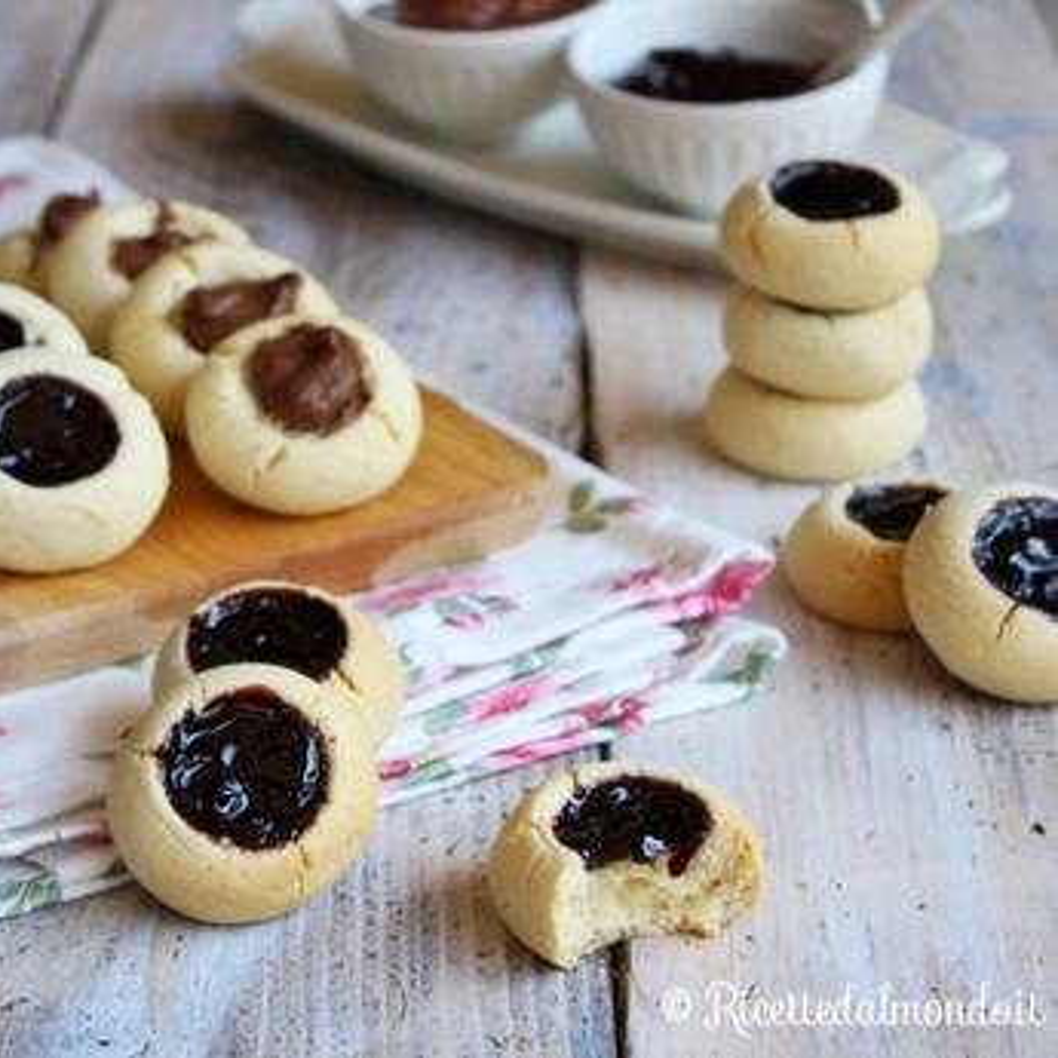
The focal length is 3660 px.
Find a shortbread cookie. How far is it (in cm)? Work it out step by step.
Position in the image: (621, 860)
Endpoints: (492, 875), (759, 847)
Apparent size = √((759 - 492)² + (875 - 847)²) = 268 px
True size ≈ 4.5 cm
Distance from the camera = focal length · true size / apparent size = 3660 · 4.5 / 268 = 61.5 cm
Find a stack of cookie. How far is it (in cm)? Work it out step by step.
Position in the image: (823, 323)
Endpoints: (808, 479), (841, 164)
Apparent size = √((841 - 808)² + (479 - 164)²) = 317 px
True size ≈ 6.3 cm
Distance from the camera = focal length · true size / apparent size = 3660 · 6.3 / 317 = 72.7 cm
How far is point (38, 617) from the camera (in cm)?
67.2
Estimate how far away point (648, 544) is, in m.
0.709
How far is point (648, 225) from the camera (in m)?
0.809
